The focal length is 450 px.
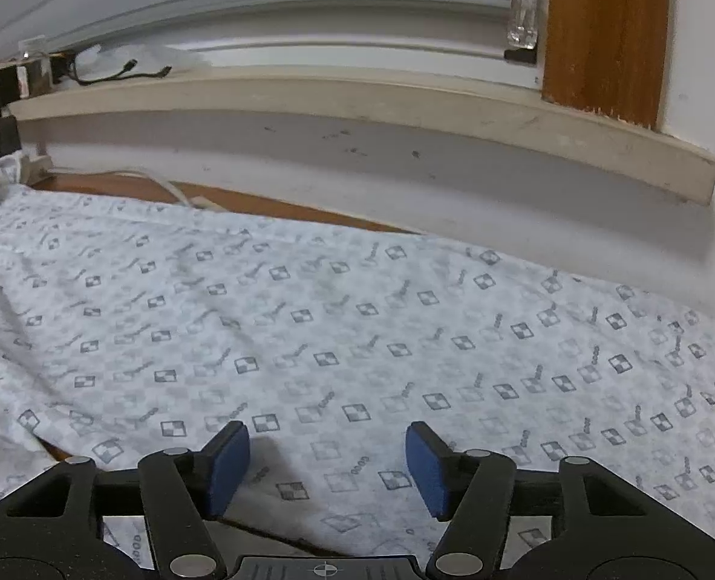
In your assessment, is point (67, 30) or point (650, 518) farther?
point (67, 30)

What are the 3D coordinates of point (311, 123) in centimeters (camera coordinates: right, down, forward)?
(-3.4, -13.1, 34.1)

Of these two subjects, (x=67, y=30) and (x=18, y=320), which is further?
(x=67, y=30)

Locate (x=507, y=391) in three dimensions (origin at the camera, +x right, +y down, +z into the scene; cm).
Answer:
(6.0, 3.9, 17.1)

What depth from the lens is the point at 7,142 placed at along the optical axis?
475 mm

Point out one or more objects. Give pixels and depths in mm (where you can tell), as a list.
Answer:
- wooden table (258,203)
- white garment (293,315): 232 mm

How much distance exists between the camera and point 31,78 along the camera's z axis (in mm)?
451

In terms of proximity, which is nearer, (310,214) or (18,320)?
(18,320)

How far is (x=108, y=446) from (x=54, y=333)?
10.9 centimetres

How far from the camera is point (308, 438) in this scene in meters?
0.150

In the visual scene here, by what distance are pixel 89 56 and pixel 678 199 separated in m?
0.681

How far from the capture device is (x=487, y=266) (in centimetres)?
26.6

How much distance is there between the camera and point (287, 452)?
144 mm

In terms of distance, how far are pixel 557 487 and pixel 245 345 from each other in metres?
0.163

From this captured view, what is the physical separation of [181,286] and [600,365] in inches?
9.12

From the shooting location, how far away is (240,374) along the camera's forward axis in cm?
19.4

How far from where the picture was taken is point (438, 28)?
1.131 ft

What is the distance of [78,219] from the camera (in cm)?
34.2
